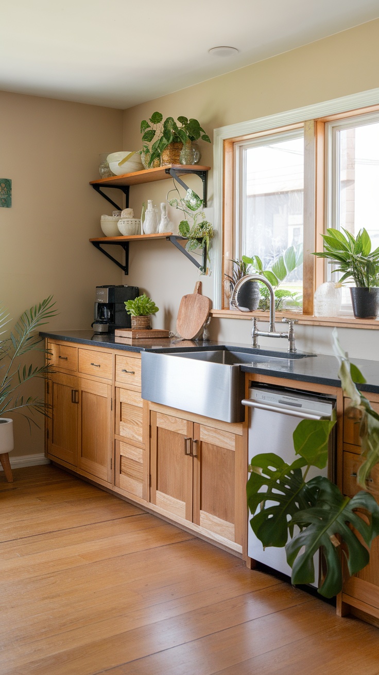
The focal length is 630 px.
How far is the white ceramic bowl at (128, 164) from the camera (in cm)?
418.0
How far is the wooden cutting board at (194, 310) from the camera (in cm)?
378.7
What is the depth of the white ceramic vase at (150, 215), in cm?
405.1
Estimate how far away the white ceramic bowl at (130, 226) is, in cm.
426.6
